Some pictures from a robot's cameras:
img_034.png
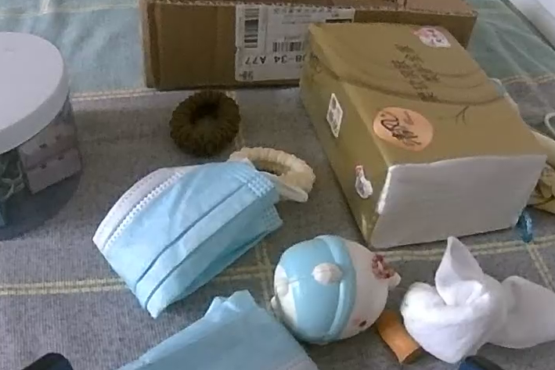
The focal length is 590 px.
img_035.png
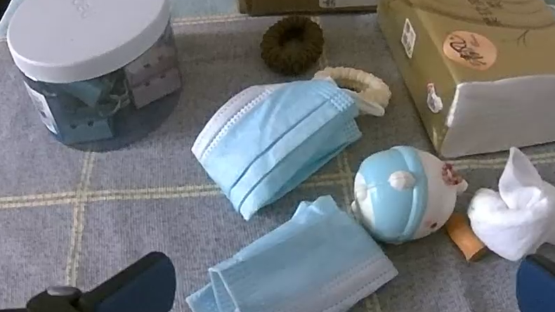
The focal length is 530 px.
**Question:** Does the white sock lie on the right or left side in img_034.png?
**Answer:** right

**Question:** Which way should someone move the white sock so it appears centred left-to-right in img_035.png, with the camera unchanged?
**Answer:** left

